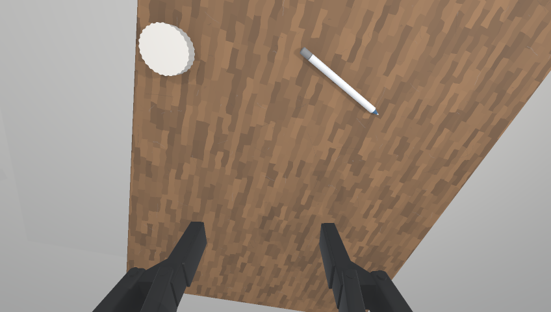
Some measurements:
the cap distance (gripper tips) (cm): 22.8
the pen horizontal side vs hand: right
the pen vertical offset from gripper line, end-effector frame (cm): 8.3 up
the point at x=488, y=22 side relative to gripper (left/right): right
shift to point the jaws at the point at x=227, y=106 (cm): 5.8 to the left / 5.0 up
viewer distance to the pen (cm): 28.2
